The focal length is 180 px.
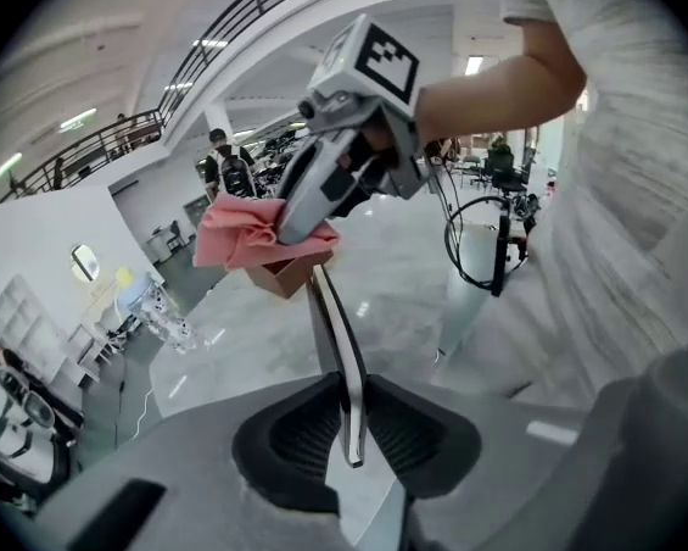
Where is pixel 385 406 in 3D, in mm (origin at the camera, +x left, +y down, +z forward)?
(-20, 65, 78)

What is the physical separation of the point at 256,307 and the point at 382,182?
407 millimetres

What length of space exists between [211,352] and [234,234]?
372 mm

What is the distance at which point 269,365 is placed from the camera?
0.993 ft

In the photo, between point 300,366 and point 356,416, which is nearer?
point 356,416

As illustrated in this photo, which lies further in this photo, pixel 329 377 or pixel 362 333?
pixel 362 333

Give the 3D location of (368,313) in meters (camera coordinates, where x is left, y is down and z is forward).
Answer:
(-0.047, 0.075, 0.348)

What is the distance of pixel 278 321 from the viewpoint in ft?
1.26

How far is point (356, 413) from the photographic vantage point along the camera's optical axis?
0.299ft

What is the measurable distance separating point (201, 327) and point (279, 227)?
1.556 feet

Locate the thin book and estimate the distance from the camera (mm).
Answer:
[335,329], 117 mm

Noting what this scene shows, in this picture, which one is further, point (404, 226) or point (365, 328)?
point (404, 226)

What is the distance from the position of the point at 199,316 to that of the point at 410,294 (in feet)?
1.90

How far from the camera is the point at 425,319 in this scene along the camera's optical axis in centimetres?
30.7

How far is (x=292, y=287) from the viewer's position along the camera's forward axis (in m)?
0.43

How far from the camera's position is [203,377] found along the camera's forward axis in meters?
0.30

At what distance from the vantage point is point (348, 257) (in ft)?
1.69

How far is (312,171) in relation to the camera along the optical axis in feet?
0.42
